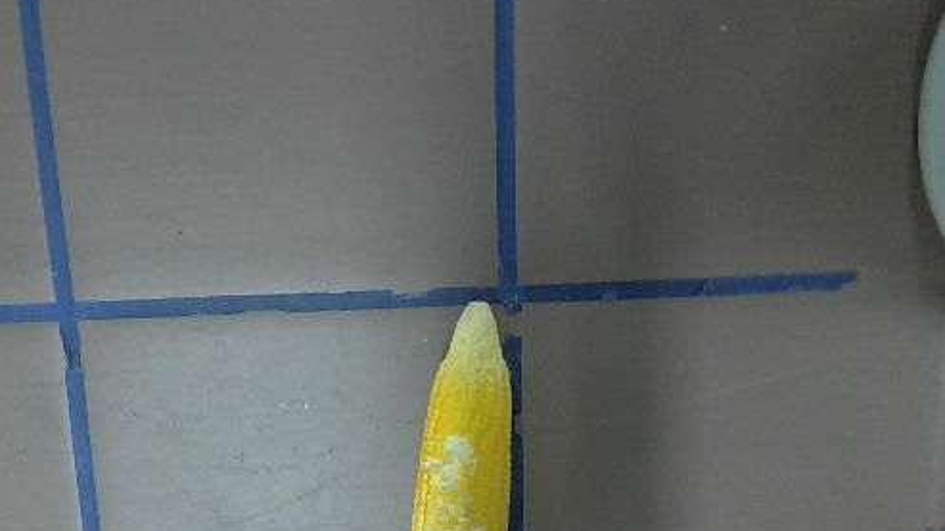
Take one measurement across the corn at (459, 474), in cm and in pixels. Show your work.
Physical span ≈ 4.5 cm
Opposite edges: (418, 471), (508, 479)
Span in pixels = √((508 - 418)² + (479 - 471)²) = 90 px
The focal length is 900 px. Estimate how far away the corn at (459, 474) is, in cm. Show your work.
Distance = focal length × physical span / span in pixels = 900 × 4.5 / 90 = 45.0 cm
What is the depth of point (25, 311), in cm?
47.1
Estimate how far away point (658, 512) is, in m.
0.492
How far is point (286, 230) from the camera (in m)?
0.461
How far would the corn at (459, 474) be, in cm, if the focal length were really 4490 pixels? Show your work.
Distance = focal length × physical span / span in pixels = 4490 × 4.5 / 90 = 224.5 cm
